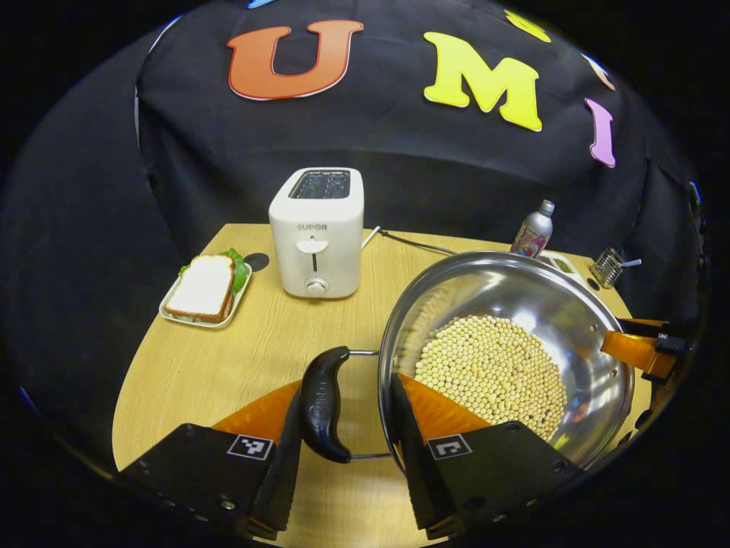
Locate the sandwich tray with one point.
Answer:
(228, 318)
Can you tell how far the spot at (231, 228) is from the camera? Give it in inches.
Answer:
19 inches
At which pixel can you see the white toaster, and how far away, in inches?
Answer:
(317, 232), 11 inches
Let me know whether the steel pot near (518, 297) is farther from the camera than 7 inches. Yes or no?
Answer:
Yes
